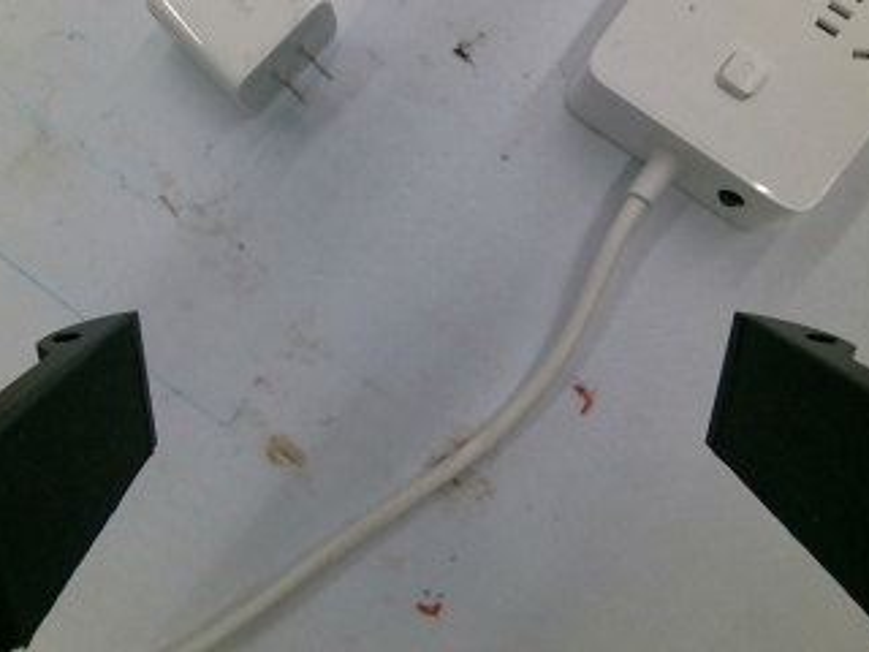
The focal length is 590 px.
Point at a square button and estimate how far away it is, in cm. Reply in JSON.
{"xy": [742, 74], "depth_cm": 18.4}
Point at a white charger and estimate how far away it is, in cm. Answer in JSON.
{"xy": [251, 42], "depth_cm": 19.9}
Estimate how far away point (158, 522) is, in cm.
22.7
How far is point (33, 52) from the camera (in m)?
0.234
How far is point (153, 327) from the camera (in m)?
0.229
